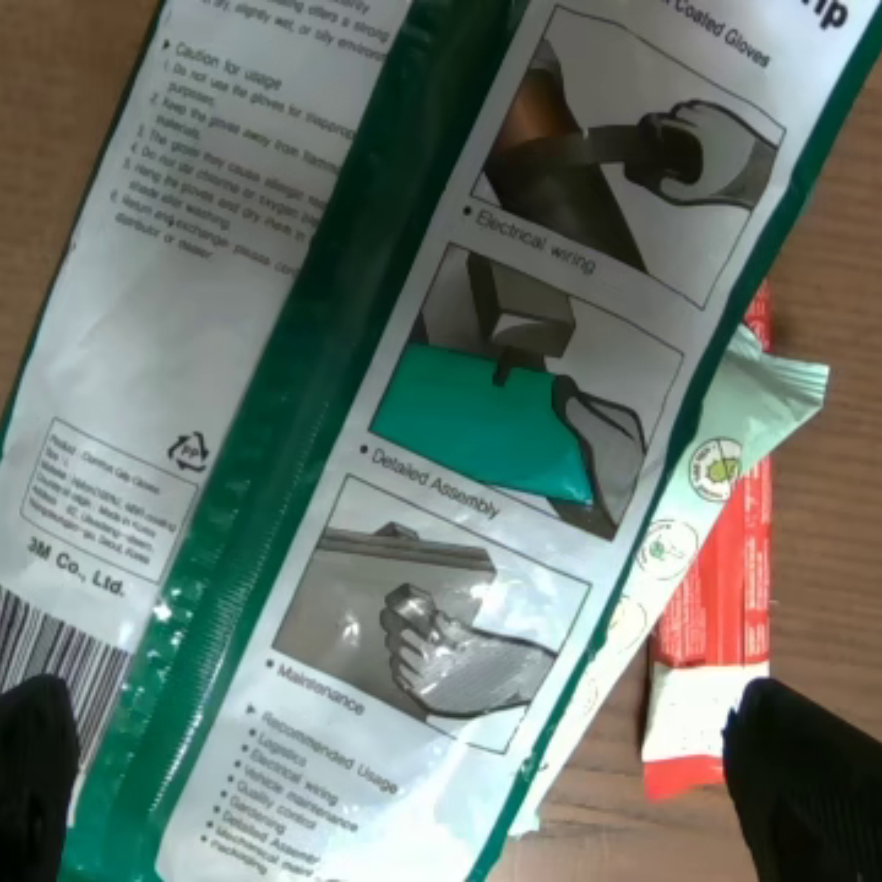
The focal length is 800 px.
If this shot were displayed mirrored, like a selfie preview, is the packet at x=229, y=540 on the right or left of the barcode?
left
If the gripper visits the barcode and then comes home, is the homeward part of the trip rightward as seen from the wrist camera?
yes
